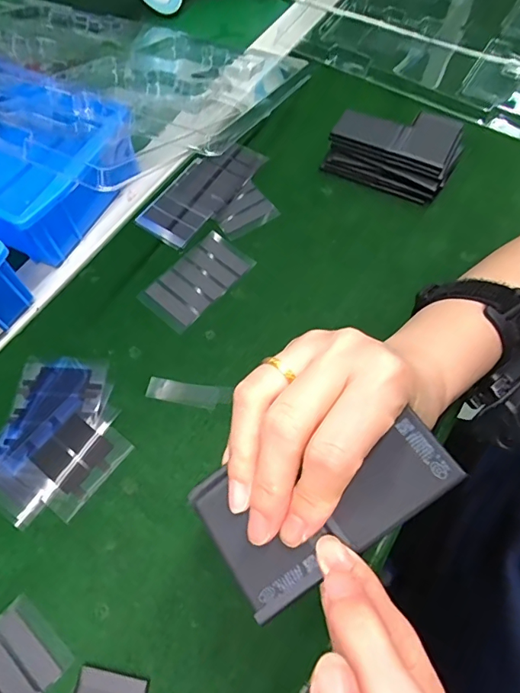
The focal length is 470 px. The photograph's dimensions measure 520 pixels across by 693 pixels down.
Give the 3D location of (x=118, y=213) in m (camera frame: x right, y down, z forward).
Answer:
(-0.123, -0.116, 0.405)

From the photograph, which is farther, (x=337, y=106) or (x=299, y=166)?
(x=337, y=106)

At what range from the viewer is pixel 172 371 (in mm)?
338

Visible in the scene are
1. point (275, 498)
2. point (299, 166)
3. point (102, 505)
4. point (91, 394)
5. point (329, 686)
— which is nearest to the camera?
point (329, 686)

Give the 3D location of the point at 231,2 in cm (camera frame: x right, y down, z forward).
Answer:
(-3.5, -42.5, 57.6)

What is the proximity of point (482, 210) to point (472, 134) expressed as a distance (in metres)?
0.10

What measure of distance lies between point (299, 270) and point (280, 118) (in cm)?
18.4

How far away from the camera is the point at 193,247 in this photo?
1.273 ft

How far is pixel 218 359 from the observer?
13.47 inches

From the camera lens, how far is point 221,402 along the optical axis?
0.33 metres

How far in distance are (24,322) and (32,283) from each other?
0.04 metres

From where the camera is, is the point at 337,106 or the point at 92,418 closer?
the point at 92,418

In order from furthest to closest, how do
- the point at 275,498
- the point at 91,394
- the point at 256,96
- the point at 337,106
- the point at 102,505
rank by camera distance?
1. the point at 256,96
2. the point at 337,106
3. the point at 91,394
4. the point at 102,505
5. the point at 275,498

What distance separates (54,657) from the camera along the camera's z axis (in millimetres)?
265

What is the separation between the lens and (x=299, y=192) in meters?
0.41

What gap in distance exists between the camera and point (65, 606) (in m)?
0.28

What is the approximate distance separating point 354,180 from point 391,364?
0.29 meters

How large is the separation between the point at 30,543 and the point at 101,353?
5.24 inches

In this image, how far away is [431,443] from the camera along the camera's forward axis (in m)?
0.18

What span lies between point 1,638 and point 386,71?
57.2 centimetres

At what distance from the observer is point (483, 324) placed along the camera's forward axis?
0.26 metres

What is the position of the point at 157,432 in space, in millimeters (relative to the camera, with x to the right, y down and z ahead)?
(-70, 59, 320)
